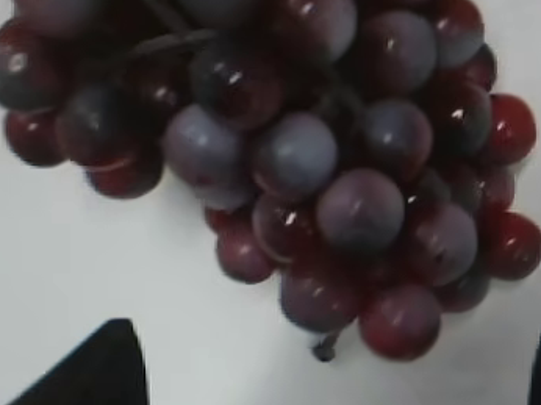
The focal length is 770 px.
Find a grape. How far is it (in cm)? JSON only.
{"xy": [300, 108], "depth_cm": 14.8}
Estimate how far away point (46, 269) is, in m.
0.222
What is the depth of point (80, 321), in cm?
22.4
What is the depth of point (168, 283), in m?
0.221
